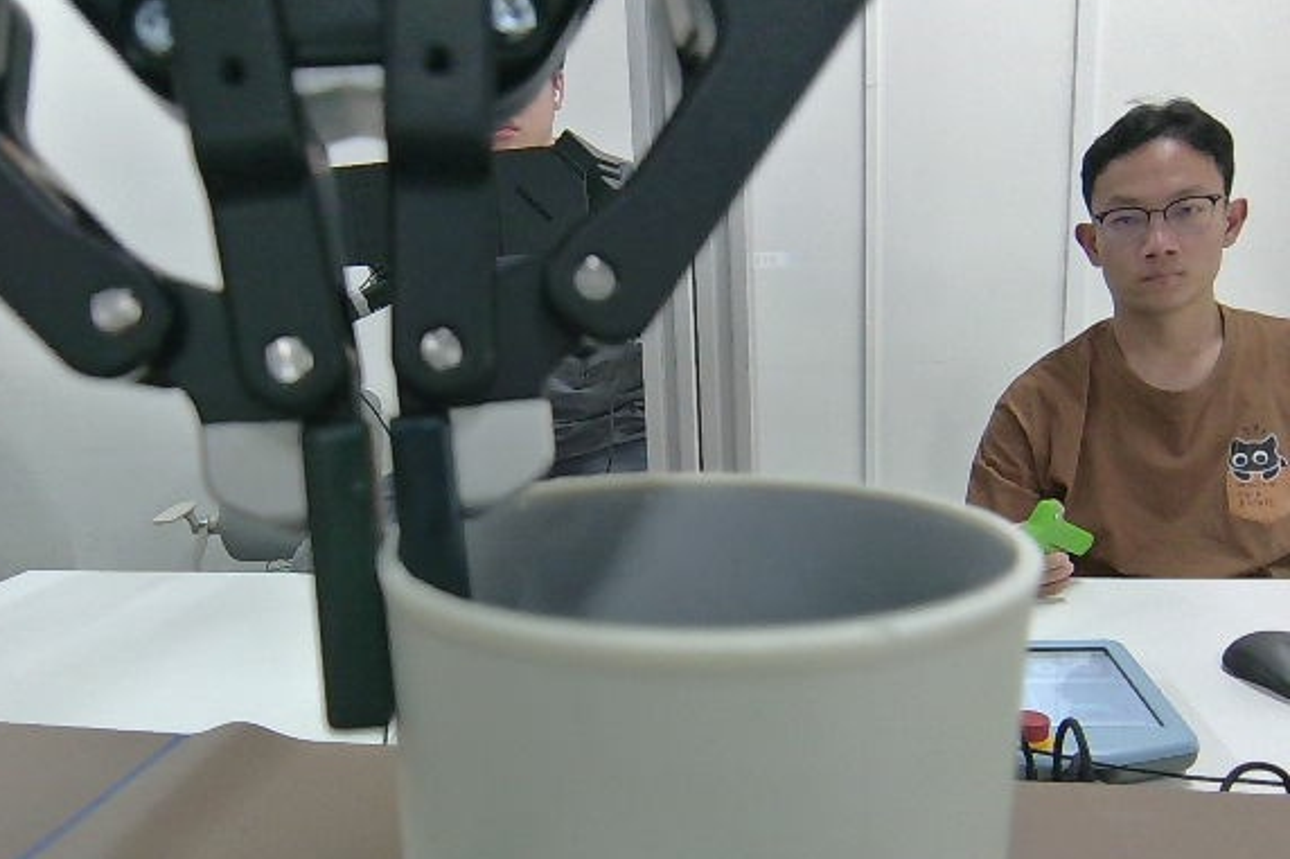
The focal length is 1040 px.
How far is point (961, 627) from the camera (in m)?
0.10
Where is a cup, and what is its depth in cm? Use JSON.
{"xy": [711, 720], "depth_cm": 9.5}
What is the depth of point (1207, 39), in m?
2.10
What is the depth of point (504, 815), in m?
0.11
